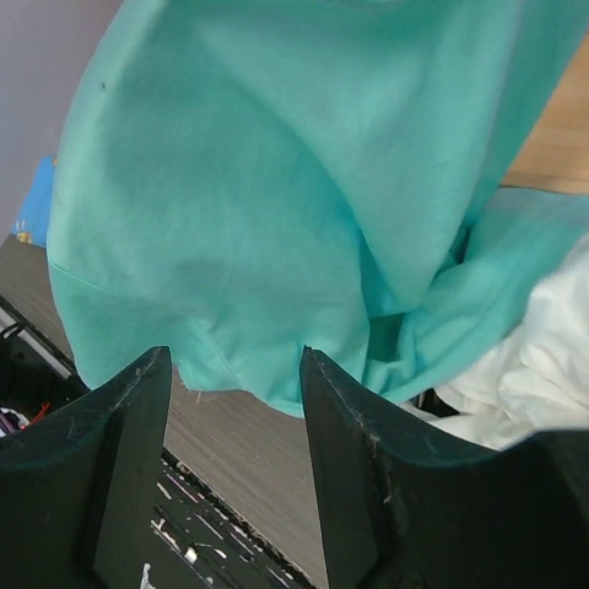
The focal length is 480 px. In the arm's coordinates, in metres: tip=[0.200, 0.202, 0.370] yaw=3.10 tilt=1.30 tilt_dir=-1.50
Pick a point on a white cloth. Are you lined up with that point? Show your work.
White cloth: pixel (565, 371)
Going straight down, the gripper lands at: (382, 458)
Gap right in the image ≈ 0.119 m
Gap up in the image ≈ 0.021 m
Image right, in the arm's axes = (cos(yaw), sin(yaw)) = (cos(3.10), sin(3.10)) = (-0.999, 0.042)
Image up, in the arm's axes = (-sin(yaw), cos(yaw)) = (-0.042, -0.999)
Move = gap right · image right + gap up · image up = 0.119 · (-0.999, 0.042) + 0.021 · (-0.042, -0.999) = (-0.120, -0.016) m
Goal = tip + move = (0.200, 0.202) + (-0.120, -0.016) = (0.080, 0.186) m
Length of the move = √((-0.120)² + (-0.016)²) = 0.121 m
Lined up (within 0.02 m)? 0.121 ≥ 0.02, so no
